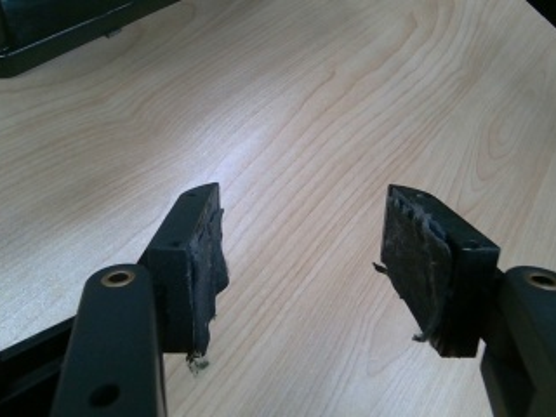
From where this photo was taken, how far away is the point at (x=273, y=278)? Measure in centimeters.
18.7 centimeters from the camera.
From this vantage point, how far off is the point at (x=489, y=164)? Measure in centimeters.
The depth is 29.2 centimeters.
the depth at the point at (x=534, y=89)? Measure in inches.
14.5 inches.
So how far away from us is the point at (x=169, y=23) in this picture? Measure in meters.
I'd estimate 0.229 meters.
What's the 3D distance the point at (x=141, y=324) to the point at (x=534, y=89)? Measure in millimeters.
I get 431 millimeters.
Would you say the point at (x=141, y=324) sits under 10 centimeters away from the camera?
yes
